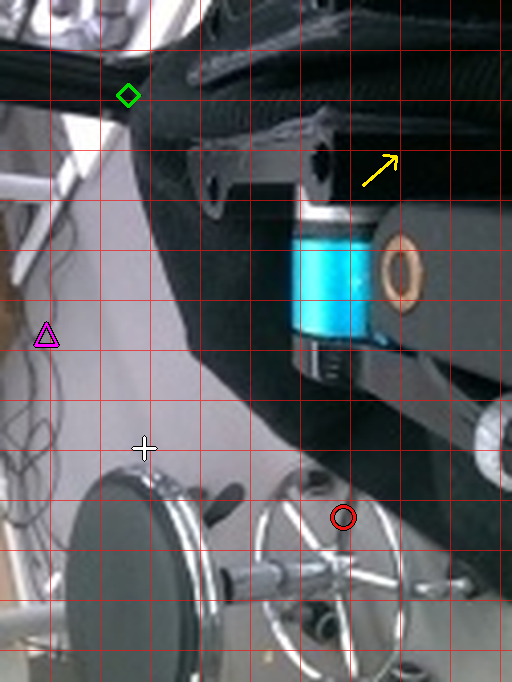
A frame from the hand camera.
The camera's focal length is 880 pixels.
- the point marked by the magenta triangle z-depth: 8 feet
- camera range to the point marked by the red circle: 4 feet
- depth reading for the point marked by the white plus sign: 7 feet
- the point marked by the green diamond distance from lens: 5 feet
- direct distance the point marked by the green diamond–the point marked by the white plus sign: 3 feet
